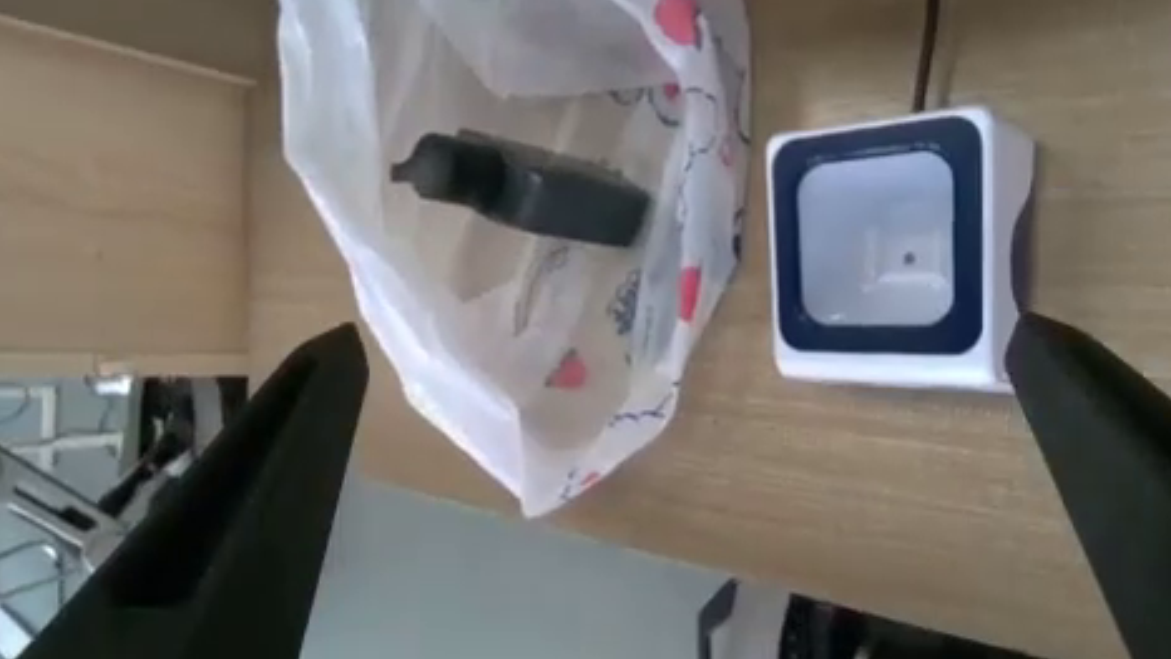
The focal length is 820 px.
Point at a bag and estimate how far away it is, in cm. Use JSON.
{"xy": [561, 44], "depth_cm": 48.3}
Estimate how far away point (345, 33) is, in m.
0.400
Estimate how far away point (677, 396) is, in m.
0.429
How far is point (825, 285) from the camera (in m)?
0.347
